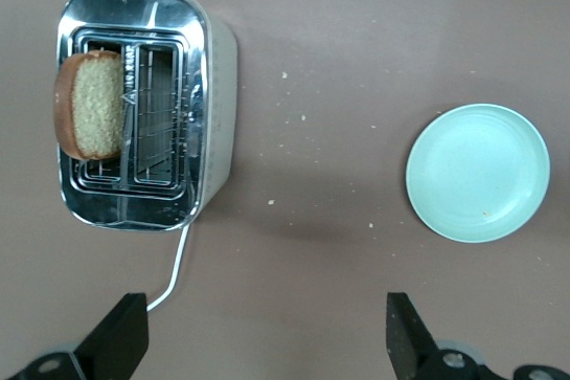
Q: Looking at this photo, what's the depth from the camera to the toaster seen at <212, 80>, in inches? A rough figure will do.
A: 16 in
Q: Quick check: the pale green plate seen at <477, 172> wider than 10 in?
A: no
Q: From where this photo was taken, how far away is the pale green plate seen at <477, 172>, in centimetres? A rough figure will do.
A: 57 cm
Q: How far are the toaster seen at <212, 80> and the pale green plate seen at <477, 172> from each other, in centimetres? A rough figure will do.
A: 39 cm
